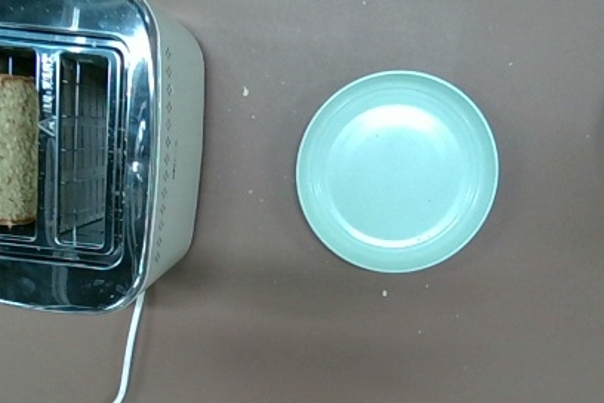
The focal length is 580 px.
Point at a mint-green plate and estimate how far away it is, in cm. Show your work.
Pixel: (397, 156)
Endpoints: (296, 171), (498, 171)
Apparent size = 498 − 296 = 202 px
Actual size ≈ 19.8 cm
Distance from the camera = focal length × actual size ÷ apparent size = 580 × 19.8 ÷ 202 = 56.9 cm
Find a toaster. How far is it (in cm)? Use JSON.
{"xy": [114, 67], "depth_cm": 40.2}
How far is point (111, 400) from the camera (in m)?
0.653
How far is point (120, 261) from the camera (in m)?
0.432
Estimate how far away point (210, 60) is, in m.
0.573
